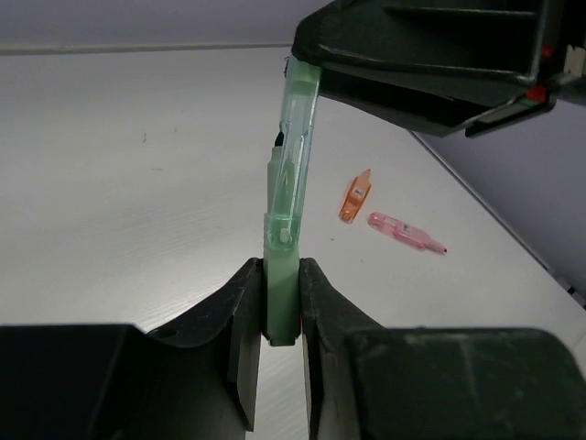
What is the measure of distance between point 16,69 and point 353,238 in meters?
0.478

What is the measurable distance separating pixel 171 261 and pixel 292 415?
0.608 ft

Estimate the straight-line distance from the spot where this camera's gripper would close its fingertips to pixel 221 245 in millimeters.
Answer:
254

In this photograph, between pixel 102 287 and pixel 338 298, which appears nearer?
pixel 338 298

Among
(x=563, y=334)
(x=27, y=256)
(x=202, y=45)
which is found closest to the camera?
(x=27, y=256)

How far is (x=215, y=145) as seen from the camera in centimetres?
48.0

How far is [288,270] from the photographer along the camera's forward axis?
0.410 feet

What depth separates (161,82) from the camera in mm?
524

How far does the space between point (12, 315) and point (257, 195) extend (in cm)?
26.9

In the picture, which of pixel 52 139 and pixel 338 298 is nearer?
pixel 338 298

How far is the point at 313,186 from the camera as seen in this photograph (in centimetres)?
49.4

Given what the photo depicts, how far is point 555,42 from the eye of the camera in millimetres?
124

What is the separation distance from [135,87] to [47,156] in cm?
16.8

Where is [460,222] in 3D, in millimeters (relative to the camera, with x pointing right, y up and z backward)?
(253, 4, -548)

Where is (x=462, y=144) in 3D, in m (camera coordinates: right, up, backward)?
(0.310, 0.150, -0.661)

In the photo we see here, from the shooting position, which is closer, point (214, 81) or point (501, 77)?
point (501, 77)

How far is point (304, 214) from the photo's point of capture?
1.502 feet

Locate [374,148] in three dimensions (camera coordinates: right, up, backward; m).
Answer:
(0.132, 0.126, -0.594)

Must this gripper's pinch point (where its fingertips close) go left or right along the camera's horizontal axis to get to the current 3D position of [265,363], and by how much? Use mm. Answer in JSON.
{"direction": "left", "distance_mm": 23}

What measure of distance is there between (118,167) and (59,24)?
27.2 cm

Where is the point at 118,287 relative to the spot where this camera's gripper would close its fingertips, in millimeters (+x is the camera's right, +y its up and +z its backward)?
(-158, -41, -180)

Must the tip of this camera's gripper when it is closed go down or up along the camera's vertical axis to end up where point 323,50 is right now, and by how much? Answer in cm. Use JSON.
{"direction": "up", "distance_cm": 7.5}

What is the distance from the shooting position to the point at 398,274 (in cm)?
44.7

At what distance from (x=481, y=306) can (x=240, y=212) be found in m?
0.330

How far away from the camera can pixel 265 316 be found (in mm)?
123

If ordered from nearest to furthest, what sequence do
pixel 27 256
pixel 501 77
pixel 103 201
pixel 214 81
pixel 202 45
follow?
1. pixel 501 77
2. pixel 27 256
3. pixel 103 201
4. pixel 214 81
5. pixel 202 45

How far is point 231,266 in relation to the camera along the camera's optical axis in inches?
14.96
